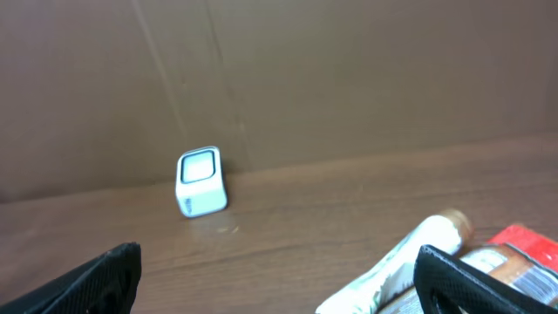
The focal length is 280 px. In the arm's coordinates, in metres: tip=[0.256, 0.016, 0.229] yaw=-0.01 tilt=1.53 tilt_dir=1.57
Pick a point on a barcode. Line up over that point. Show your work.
Barcode: pixel (535, 283)
Spot straight below the gripper: below the picture
Offset right in the picture ≈ 0.212 m
Offset up in the picture ≈ 0.120 m
Picture right, in the arm's axes = (cos(yaw), sin(yaw)) = (cos(-0.01), sin(-0.01)) = (1.000, -0.010)
Picture up, in the arm's axes = (-sin(yaw), cos(yaw)) = (0.010, 1.000)
Move = offset right × picture right + offset up × picture up = 0.212 × (1.000, -0.010) + 0.120 × (0.010, 1.000) = (0.213, 0.118) m
Target = tip + move = (0.256, 0.016) + (0.213, 0.118) = (0.469, 0.134) m
Length of the move = √(0.213² + 0.118²) = 0.244 m
Already lined up (within 0.02 m)? 0.244 ≥ 0.02, so no
